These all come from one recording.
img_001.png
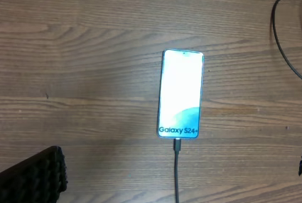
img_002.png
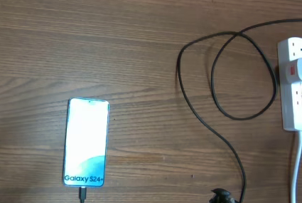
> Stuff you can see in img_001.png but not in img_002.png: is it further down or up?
Down
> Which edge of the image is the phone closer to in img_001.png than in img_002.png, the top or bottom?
Top
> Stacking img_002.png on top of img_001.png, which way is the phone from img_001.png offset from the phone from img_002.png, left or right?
Right
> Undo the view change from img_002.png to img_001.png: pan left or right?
Right
